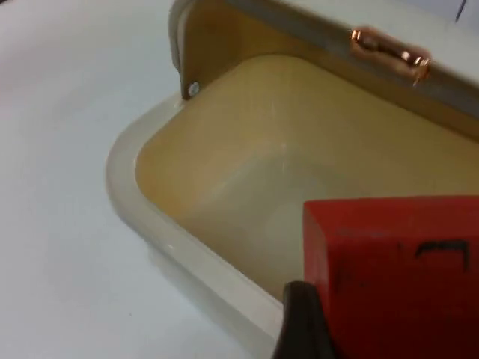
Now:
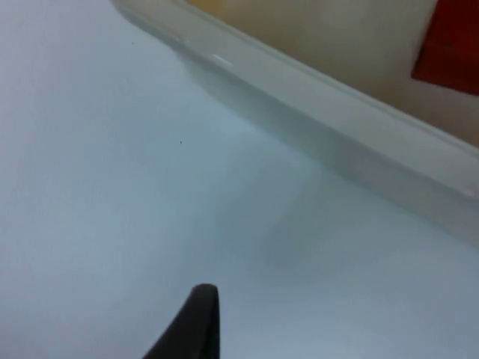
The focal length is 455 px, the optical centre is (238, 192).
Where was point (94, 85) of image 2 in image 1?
[59, 256]
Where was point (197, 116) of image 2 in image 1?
[143, 295]
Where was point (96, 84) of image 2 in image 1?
[60, 255]
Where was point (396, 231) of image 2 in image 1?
out of view
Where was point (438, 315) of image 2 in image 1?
out of view
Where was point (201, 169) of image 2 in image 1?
[138, 344]
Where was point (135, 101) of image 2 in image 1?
[92, 275]
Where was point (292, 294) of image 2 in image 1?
out of view
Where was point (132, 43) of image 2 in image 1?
[101, 226]
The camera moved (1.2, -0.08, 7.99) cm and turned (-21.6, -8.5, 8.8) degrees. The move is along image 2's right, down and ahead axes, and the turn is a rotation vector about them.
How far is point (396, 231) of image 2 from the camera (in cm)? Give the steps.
Match in image 1: out of view, so can't triangulate
Estimated depth ≈ 31.0 cm
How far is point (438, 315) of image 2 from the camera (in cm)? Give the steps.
Match in image 1: out of view, so can't triangulate
Estimated depth ≈ 29.2 cm
